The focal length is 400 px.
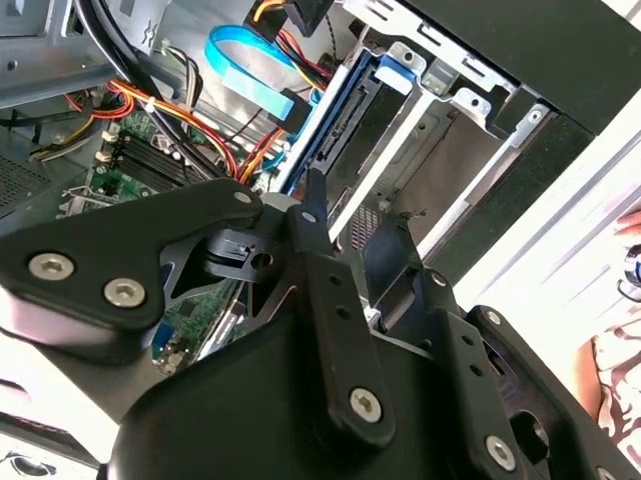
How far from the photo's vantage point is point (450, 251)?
194mm

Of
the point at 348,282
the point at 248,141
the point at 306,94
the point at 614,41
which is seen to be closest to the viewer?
the point at 348,282

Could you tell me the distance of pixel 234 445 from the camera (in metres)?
0.056

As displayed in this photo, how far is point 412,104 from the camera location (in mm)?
183

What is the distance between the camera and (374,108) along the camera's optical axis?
0.185 meters

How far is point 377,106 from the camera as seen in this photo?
184 mm

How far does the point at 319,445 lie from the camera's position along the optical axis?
6.1 cm

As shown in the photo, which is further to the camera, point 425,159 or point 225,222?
point 425,159

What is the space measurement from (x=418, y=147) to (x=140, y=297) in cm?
31.0

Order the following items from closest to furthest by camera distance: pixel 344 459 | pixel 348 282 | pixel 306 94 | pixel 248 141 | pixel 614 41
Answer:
pixel 344 459 → pixel 348 282 → pixel 614 41 → pixel 306 94 → pixel 248 141

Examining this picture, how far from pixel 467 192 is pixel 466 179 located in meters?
0.019

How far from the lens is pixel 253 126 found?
349mm

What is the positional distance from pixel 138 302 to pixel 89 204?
0.372 meters

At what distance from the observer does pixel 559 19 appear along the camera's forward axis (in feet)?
0.475

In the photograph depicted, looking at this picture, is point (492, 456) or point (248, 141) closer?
point (492, 456)

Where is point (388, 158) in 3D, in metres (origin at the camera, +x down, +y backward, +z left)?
(-0.039, -0.194, -0.034)

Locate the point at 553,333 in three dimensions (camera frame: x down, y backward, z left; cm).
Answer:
(10.5, -43.0, -25.6)

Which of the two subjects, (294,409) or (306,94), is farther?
(306,94)

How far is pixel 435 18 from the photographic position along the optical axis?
0.148 metres

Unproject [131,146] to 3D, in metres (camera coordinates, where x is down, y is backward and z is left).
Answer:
(-0.079, -0.342, 0.163)

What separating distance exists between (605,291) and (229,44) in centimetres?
42.7

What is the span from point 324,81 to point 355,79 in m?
0.046

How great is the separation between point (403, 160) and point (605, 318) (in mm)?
283
